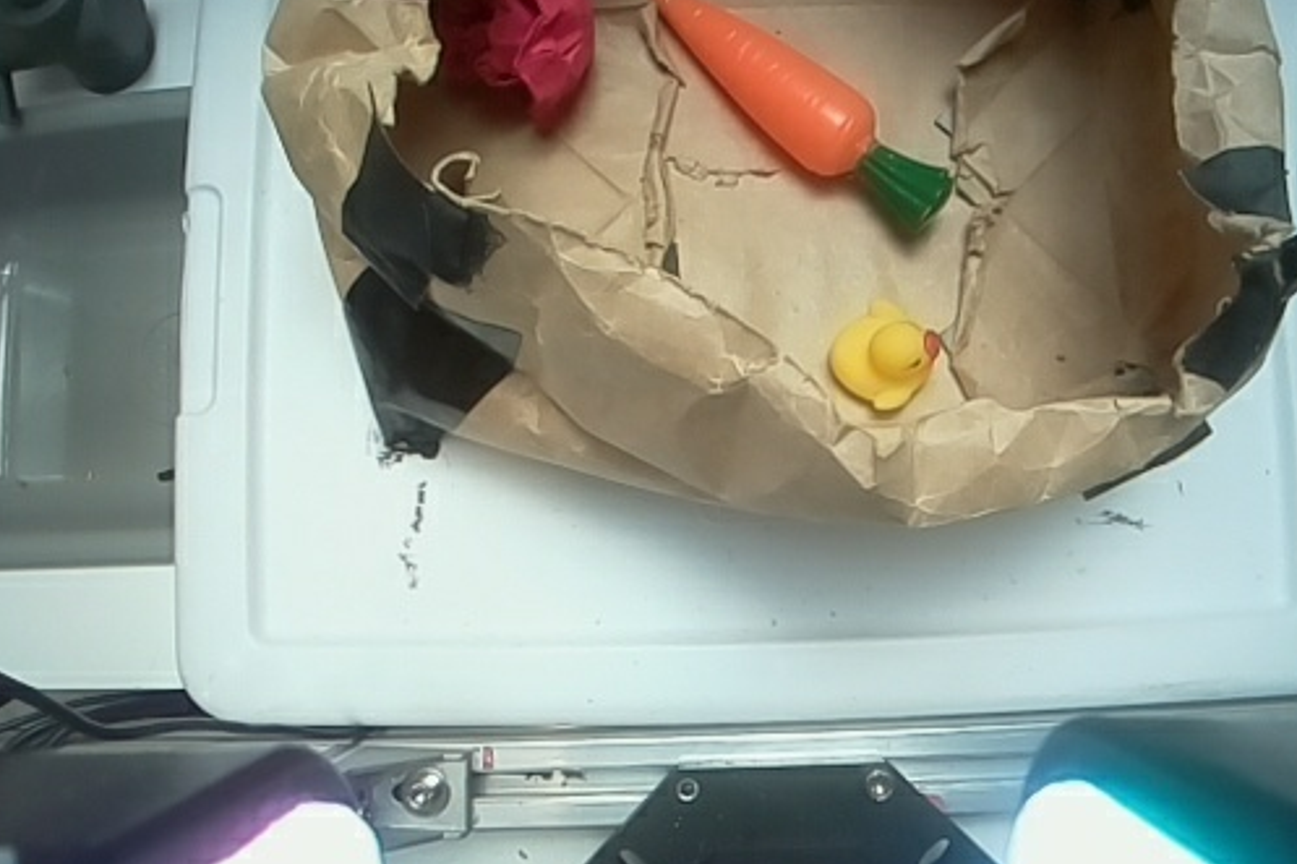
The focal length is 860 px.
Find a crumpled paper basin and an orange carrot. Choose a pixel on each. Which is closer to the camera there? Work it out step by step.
Crumpled paper basin: at (737, 418), depth ~ 18.5 cm
Orange carrot: at (776, 87), depth ~ 28.7 cm
Depths: 18.5 < 28.7
Answer: crumpled paper basin
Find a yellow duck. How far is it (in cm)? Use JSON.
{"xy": [878, 358], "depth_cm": 28.2}
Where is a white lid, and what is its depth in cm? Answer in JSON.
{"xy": [656, 601], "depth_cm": 29.1}
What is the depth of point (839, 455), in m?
0.172
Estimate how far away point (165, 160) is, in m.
0.328
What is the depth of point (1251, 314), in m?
0.179
